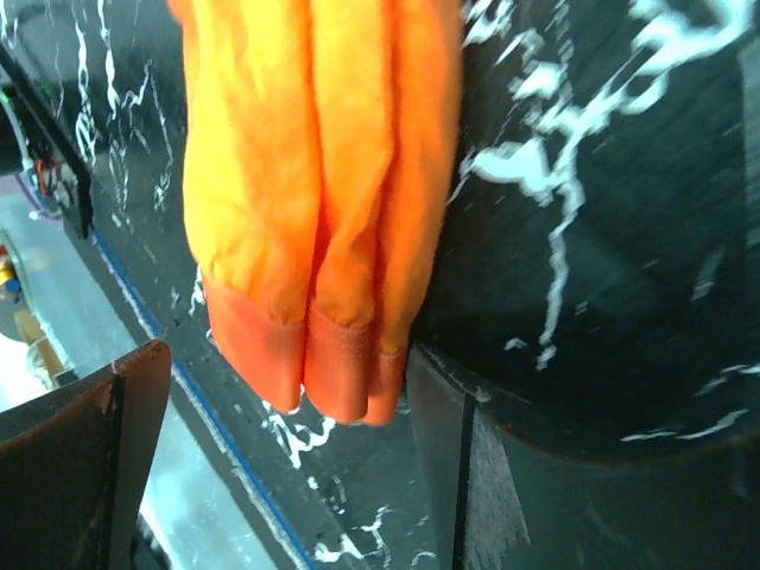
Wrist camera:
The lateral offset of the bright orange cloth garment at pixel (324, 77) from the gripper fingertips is 1.1 cm to the right.
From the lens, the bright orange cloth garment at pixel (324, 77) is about 10.9 cm away.
